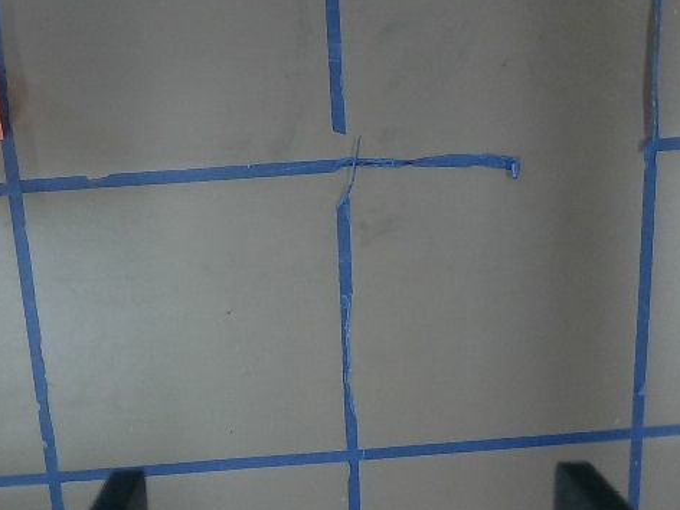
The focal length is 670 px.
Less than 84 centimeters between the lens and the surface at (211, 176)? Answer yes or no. yes
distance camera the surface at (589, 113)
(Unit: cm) roughly 50.6 centimeters
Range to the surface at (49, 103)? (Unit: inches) roughly 18.4 inches
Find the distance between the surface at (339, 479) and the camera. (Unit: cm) roughly 55.1 centimeters
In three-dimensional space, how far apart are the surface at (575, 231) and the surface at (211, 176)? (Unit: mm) roughly 280 millimeters
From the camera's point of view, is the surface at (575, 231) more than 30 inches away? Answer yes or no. no
